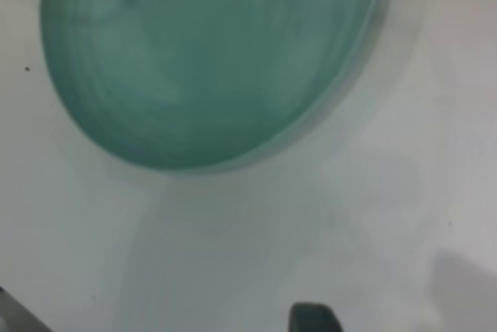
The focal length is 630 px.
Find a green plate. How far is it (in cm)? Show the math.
Location: (191, 47)
Edge pixels: (46, 53), (356, 53)
Span in pixels = 356 - 46 = 310 px
Physical span ~ 17.9 cm
Distance = focal length * physical span / span in pixels = 630 * 17.9 / 310 = 36.4 cm
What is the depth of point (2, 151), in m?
0.420
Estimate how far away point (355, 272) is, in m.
0.305
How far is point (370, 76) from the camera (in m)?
0.307
